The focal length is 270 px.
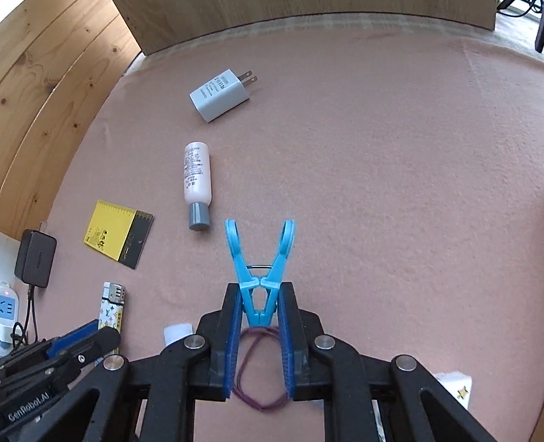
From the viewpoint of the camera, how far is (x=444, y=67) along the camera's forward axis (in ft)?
0.600

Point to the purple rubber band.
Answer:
(258, 372)

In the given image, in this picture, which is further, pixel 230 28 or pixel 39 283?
pixel 230 28

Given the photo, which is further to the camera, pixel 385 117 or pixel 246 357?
pixel 385 117

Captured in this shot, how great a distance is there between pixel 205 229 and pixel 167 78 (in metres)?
0.237

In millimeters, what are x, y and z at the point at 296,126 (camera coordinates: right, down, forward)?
(20, -75, 201)

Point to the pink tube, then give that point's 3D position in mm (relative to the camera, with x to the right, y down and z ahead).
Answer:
[196, 187], at (-54, -25, 186)

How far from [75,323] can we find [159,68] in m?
0.349

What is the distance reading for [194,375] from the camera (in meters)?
0.065

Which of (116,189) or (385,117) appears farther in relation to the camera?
(116,189)

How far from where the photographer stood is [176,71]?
29.4 cm

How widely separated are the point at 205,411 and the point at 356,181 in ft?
0.607

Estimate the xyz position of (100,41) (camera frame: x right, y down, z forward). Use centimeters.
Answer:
(-29.2, -31.3, 31.0)

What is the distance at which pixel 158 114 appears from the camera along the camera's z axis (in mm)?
266

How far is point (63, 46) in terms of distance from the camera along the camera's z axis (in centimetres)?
25.3

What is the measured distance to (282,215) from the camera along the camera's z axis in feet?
0.579

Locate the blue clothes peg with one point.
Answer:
[260, 264]

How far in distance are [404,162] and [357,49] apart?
144 mm

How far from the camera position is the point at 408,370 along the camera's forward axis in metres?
0.061

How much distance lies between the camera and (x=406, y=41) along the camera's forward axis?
0.207m
